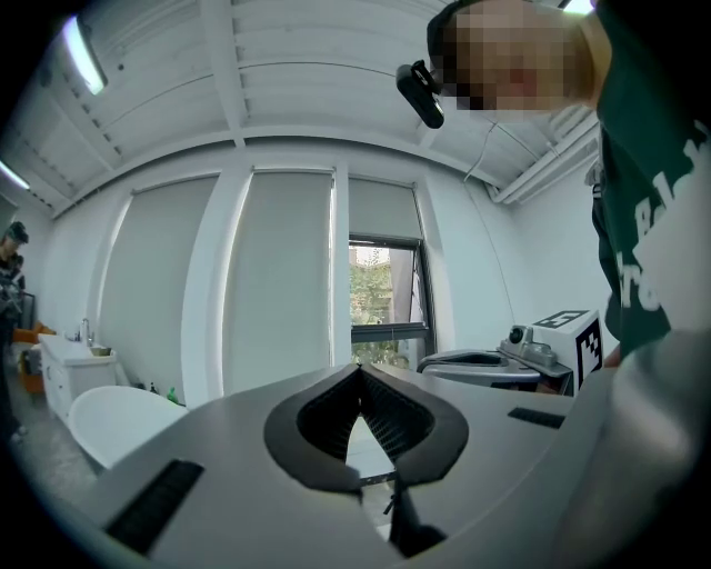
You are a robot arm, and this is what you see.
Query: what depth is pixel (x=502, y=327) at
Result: ~121.3 centimeters.
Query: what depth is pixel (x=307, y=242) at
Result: ~119.4 centimeters.
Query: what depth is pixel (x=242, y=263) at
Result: ~106.3 centimeters.
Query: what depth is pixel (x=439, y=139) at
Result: ~122.6 centimeters.
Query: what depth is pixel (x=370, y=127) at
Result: ~113.8 centimeters.
